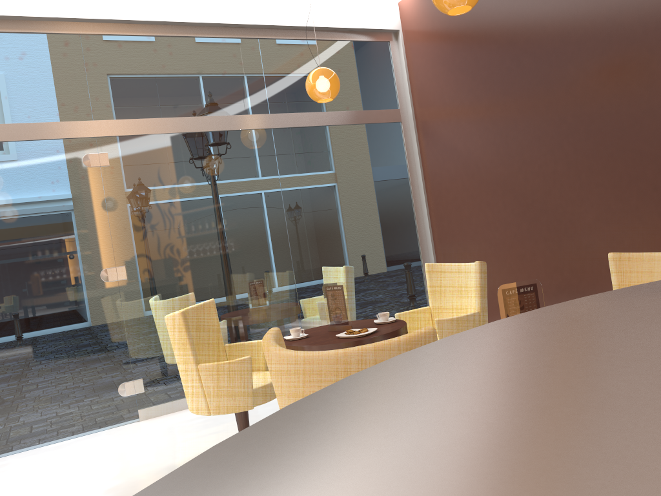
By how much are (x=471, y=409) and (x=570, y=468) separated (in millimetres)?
174

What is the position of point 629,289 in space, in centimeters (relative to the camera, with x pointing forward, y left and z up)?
(124, -65, -9)

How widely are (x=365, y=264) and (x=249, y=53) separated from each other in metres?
2.43

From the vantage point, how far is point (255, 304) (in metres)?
5.51

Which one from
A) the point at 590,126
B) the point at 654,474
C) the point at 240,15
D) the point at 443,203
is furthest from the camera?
the point at 443,203

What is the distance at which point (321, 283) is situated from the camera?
229 inches

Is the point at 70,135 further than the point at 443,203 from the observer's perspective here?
No

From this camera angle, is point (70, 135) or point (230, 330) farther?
point (230, 330)

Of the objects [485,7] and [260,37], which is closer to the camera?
[485,7]

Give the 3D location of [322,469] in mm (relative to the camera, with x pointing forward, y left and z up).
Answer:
(504, 7, -195)

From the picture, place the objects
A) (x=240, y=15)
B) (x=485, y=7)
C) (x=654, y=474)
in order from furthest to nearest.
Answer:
(x=240, y=15)
(x=485, y=7)
(x=654, y=474)

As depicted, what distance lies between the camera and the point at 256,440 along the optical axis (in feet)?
2.00

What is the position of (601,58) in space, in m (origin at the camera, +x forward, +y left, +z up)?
(4.13, -1.96, 1.37)

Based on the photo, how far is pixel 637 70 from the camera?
3873mm

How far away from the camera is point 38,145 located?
476cm

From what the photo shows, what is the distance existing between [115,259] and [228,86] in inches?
77.0

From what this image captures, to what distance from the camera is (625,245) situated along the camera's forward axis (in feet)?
13.7

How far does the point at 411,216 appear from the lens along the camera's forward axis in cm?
635

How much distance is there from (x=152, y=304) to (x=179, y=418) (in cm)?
102

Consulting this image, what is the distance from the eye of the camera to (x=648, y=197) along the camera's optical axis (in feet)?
12.9

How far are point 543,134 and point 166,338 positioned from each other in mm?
3698

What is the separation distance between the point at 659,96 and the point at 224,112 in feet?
11.9

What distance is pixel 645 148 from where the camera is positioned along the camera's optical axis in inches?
154
